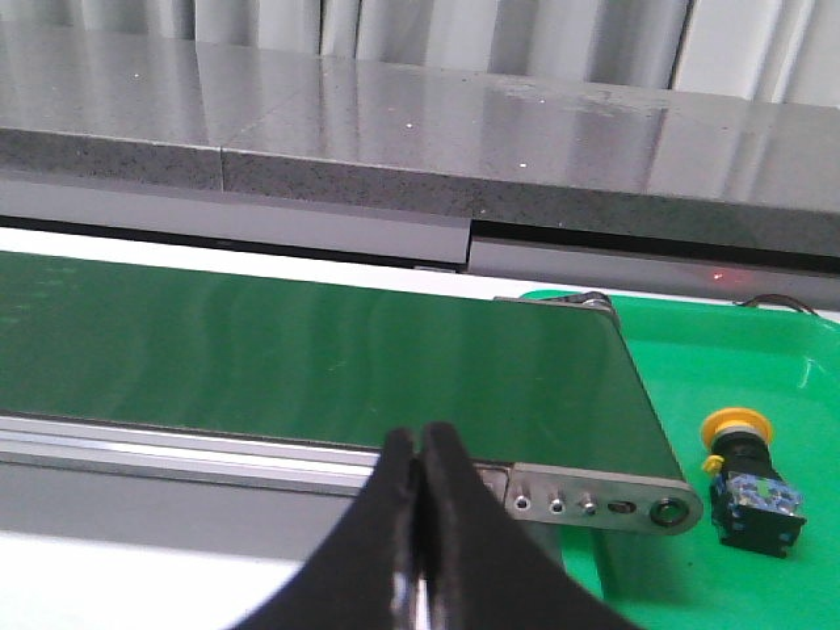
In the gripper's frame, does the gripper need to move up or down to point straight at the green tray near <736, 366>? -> Down.
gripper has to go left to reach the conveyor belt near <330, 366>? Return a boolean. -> True
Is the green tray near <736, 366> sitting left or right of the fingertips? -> Right.
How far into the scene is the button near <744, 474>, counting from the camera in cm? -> 33.5 cm.
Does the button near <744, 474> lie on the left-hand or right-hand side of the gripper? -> Right.
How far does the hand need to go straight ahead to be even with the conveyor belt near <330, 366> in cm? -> 19.4 cm.
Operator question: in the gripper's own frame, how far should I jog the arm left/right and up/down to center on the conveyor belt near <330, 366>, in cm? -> Left by 4.8 cm, then down by 7.4 cm.
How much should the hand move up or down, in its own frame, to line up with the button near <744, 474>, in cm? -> Down by 13.0 cm.
